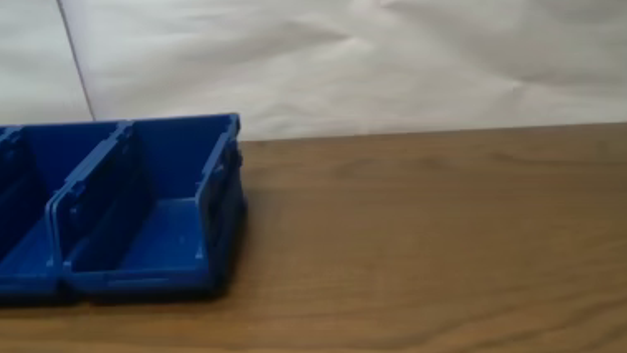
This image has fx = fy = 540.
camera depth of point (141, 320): 37.1 centimeters
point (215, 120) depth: 46.9 centimeters
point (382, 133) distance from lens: 61.1 centimeters
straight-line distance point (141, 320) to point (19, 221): 17.0 centimeters
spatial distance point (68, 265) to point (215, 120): 17.0 centimeters
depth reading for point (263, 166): 56.9 centimeters
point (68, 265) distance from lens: 36.1 centimeters
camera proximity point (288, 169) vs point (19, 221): Point (19, 221)
